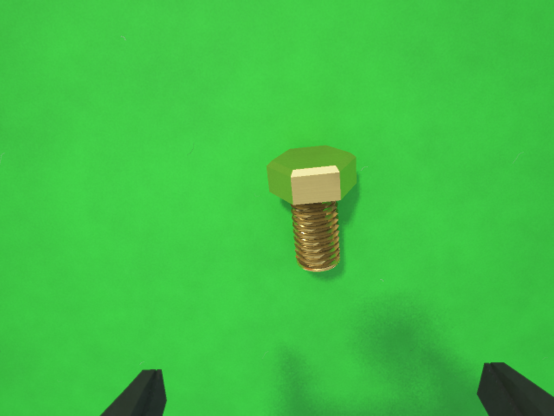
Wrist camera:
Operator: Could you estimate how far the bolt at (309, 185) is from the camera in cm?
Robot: 15.3 cm
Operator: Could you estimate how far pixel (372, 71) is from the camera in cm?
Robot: 16.6 cm
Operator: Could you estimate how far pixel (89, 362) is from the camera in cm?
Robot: 22.7 cm
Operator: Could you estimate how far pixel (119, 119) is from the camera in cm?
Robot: 17.2 cm
